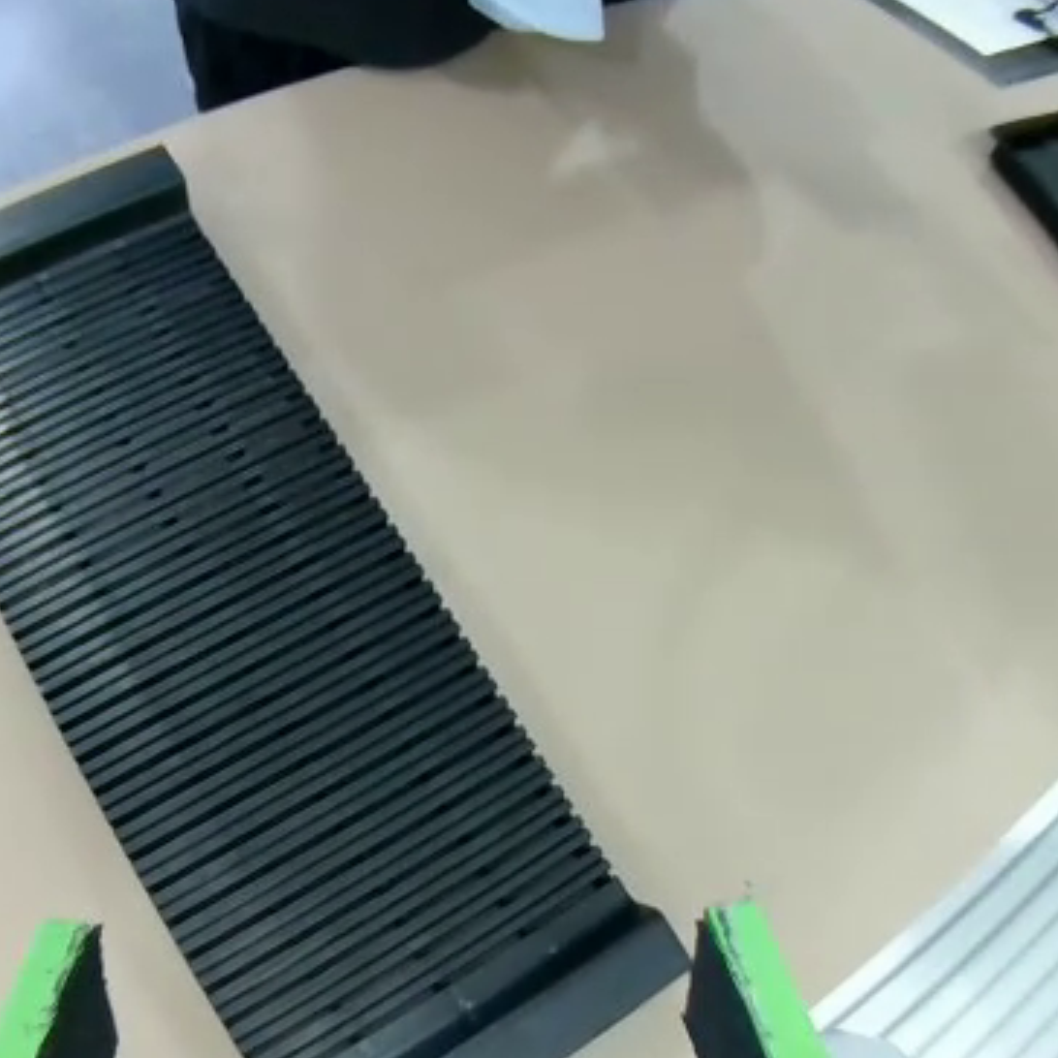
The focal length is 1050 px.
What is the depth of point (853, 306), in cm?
60.6
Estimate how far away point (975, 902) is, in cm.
65.5
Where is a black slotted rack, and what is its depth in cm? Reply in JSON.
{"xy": [402, 925], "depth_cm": 43.0}
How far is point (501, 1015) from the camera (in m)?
0.421
